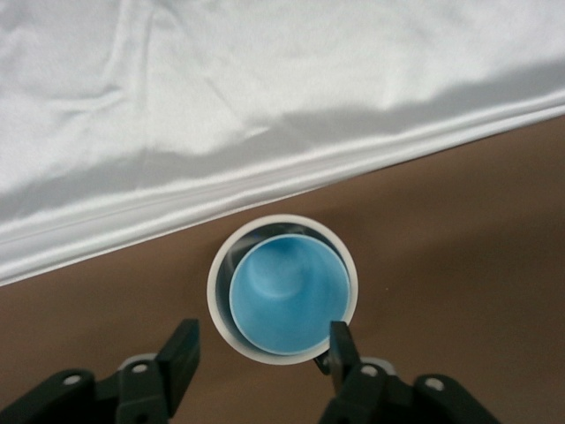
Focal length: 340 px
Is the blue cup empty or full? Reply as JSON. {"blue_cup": "empty"}
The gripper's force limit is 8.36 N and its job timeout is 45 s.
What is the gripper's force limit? The gripper's force limit is 8.36 N.
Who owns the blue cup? Can't tell from the photo.
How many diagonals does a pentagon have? A pentagon has five diagonals.
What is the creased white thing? It is a piece of cloth.
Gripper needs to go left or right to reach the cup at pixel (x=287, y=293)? right
